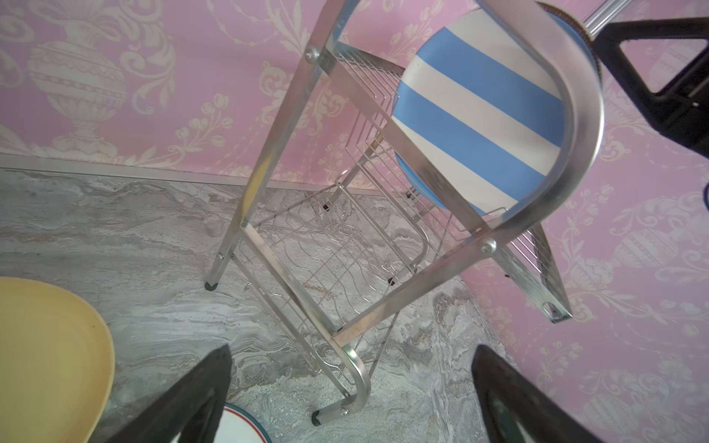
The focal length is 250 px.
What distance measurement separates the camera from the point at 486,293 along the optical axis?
2.689 feet

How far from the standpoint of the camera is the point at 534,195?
0.442 feet

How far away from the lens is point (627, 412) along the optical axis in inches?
23.66

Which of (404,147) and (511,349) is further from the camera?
(511,349)

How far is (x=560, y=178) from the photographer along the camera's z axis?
125 mm

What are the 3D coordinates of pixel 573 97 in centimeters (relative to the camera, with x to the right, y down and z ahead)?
(10.0, -5.1, 11.2)

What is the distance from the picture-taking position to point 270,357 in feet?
1.154

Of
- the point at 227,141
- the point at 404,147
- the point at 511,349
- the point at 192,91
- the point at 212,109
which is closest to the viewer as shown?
the point at 404,147

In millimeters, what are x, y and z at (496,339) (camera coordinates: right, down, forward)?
(420, 334, 723)

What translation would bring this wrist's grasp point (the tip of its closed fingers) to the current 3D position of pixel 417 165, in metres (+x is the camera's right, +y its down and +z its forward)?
(0.044, -0.083, 0.072)

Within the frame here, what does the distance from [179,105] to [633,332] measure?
1045mm

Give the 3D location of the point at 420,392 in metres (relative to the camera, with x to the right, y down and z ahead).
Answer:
(0.127, 0.305, 0.461)

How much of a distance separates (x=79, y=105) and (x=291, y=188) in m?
0.346

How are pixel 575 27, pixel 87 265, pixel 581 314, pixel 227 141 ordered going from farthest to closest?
pixel 581 314 → pixel 227 141 → pixel 87 265 → pixel 575 27

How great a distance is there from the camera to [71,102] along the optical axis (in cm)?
31.5

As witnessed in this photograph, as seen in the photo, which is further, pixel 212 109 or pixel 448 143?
pixel 212 109

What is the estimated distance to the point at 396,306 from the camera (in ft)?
0.674

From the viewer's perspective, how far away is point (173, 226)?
37.9cm

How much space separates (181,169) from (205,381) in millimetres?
482

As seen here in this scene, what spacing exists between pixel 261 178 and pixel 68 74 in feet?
0.942

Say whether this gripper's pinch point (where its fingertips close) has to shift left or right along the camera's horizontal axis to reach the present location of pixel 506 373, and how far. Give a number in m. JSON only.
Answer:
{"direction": "right", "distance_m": 0.050}

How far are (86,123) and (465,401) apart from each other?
30.89 inches

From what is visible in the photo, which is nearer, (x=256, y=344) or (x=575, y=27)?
(x=575, y=27)

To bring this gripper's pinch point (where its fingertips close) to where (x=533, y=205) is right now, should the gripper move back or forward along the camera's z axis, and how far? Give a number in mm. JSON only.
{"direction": "forward", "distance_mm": 41}

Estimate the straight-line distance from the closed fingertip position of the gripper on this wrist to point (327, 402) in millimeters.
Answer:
337

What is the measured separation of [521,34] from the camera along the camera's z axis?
4.41 inches

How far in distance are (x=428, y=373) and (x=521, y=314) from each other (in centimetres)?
43.8
